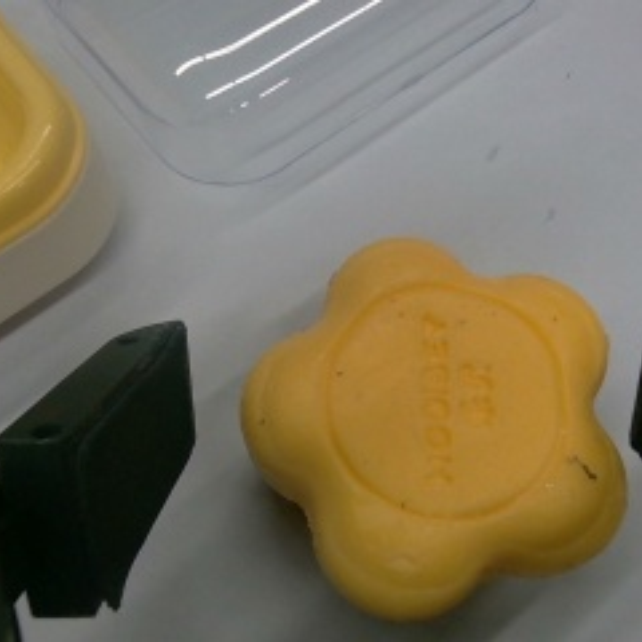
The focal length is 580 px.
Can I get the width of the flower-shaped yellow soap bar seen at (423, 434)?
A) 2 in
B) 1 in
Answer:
A) 2 in
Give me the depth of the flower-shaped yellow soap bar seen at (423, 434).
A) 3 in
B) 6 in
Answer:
A) 3 in
